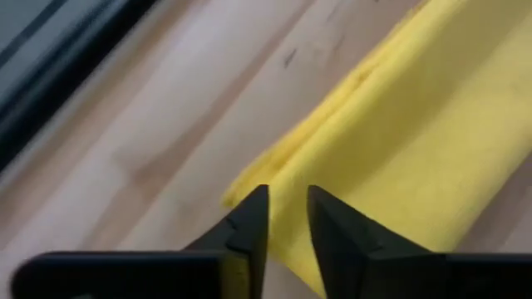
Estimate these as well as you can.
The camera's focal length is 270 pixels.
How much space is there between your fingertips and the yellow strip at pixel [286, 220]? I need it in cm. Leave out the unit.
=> 2.2
